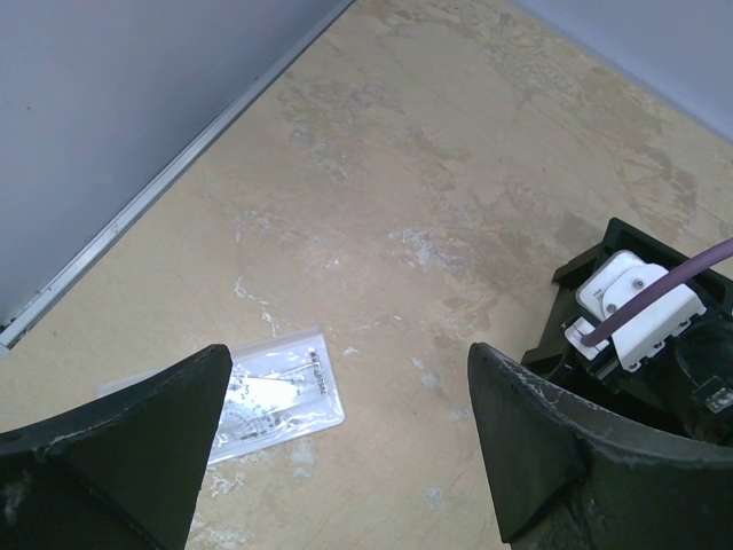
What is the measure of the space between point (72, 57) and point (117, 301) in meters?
0.18

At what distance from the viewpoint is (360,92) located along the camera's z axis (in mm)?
465

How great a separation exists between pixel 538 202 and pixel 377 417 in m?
0.27

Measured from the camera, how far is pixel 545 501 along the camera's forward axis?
0.279 feet

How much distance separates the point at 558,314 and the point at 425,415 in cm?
15.2

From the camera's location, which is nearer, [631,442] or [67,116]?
[631,442]

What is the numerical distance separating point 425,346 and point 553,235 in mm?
180

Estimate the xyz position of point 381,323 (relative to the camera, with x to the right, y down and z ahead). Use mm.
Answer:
(8, 39, 391)

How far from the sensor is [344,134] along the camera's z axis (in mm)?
446

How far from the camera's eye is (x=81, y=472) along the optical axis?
7.0cm

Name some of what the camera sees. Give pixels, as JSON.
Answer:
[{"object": "clear plastic packet", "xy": [269, 392]}]

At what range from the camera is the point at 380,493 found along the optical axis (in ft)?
1.14

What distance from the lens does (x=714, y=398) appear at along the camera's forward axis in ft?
0.76

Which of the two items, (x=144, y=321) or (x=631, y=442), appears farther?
(x=144, y=321)

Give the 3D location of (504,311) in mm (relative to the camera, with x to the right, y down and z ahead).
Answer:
(123, 30, 414)

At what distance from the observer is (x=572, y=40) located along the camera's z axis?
21.29 inches

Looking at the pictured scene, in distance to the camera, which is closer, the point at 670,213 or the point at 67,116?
the point at 67,116

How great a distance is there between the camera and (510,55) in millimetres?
515
